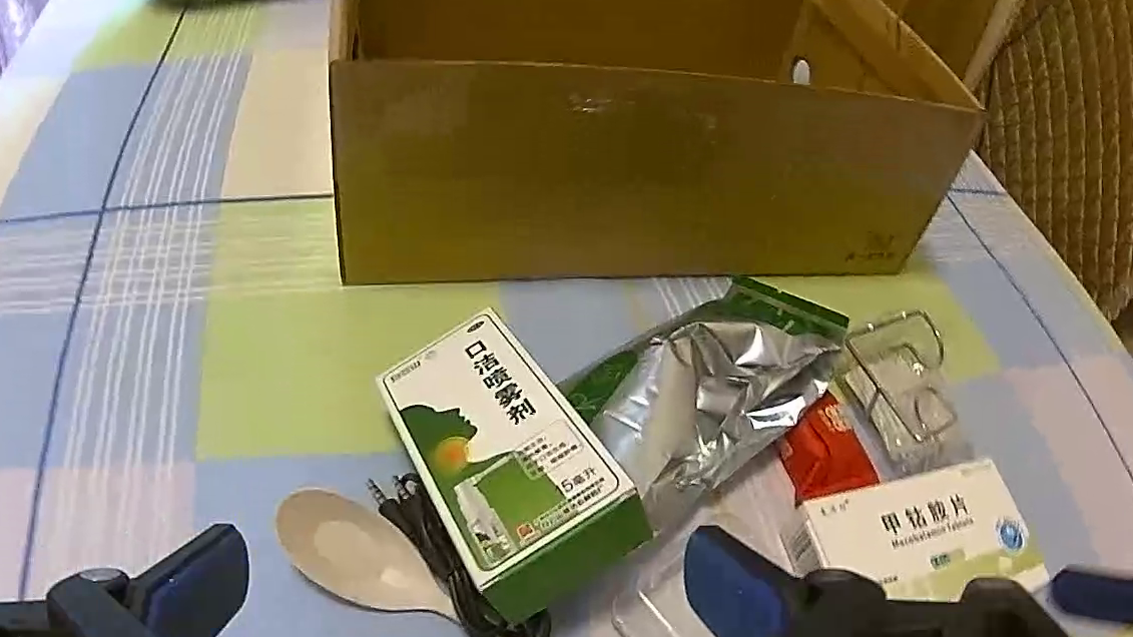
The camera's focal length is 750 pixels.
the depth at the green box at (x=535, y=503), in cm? Maybe 23.0 centimeters.
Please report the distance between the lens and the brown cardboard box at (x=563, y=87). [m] Roughly 0.285 meters.
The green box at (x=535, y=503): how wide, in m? About 0.055 meters across.
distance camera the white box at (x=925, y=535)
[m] The white box at (x=925, y=535) sits about 0.266 meters away.
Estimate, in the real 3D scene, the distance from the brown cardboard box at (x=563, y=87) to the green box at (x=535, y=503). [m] About 0.164 meters.
